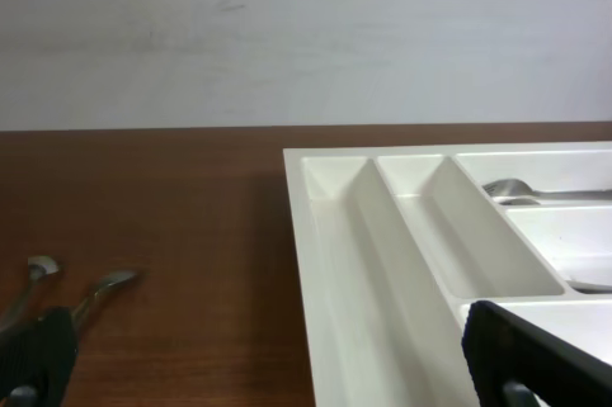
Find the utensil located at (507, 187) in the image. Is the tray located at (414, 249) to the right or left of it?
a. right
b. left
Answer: b.
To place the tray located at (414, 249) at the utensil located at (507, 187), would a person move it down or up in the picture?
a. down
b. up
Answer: b.
